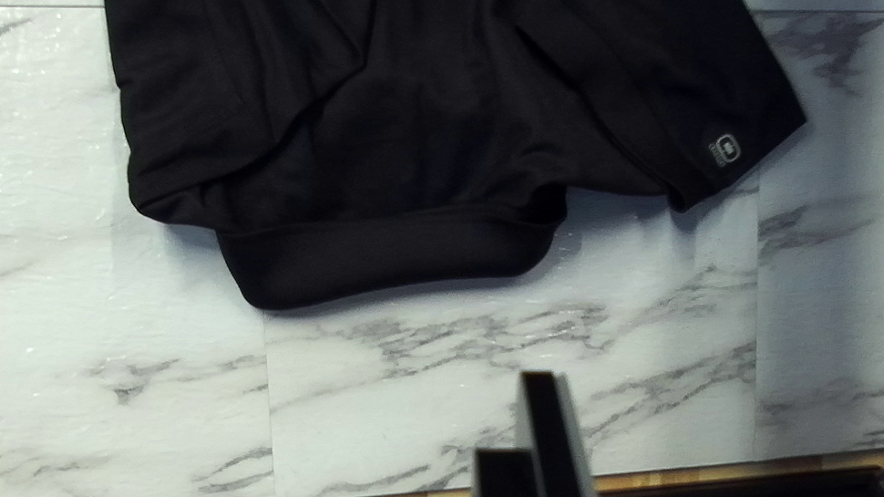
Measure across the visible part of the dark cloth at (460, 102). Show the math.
Real size ≈ 38.4 cm
Edge pixels: (121, 102), (796, 102)
Size in the image = 796 - 121 = 675 px
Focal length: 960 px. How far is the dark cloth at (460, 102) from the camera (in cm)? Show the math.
Distance = focal length × real size / size in the image = 960 × 38.4 / 675 = 54.6 cm
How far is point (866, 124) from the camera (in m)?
0.599
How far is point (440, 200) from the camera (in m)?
0.531
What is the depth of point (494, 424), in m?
0.578
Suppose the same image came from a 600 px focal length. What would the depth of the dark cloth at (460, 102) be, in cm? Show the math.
Distance = focal length × real size / size in the image = 600 × 38.4 / 675 = 34.1 cm
